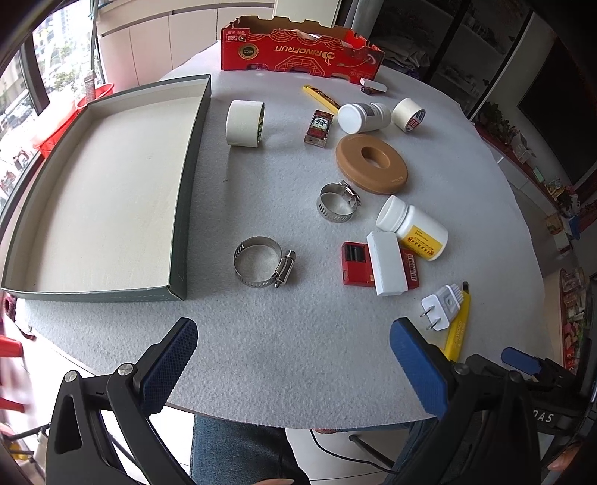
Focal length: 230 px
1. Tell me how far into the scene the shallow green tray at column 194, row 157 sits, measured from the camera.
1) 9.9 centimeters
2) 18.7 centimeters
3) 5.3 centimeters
2
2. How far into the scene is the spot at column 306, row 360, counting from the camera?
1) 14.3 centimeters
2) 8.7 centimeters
1
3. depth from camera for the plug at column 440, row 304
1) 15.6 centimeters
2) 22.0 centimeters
1
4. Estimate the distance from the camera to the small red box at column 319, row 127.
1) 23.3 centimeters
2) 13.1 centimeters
1
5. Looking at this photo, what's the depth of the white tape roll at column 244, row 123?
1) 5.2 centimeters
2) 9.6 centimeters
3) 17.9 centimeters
3
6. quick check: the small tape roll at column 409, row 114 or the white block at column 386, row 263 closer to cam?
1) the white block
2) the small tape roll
1
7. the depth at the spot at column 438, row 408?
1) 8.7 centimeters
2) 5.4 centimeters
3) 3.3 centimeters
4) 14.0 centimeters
2
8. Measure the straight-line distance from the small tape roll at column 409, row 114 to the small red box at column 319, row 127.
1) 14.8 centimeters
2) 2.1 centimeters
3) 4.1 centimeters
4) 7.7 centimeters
1
